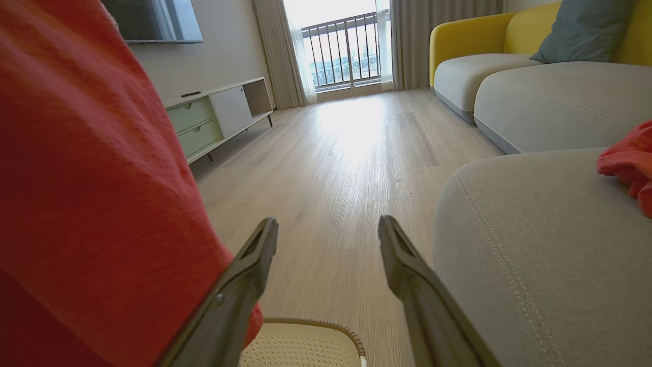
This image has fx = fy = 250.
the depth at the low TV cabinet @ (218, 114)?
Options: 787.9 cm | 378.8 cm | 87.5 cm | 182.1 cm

182.1 cm

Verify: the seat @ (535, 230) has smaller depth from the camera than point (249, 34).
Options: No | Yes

Yes

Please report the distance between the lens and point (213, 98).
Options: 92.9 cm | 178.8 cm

178.8 cm

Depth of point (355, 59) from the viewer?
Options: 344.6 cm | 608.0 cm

344.6 cm

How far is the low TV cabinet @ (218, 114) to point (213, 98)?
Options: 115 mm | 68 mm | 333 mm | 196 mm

115 mm

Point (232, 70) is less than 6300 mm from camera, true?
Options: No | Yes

Yes

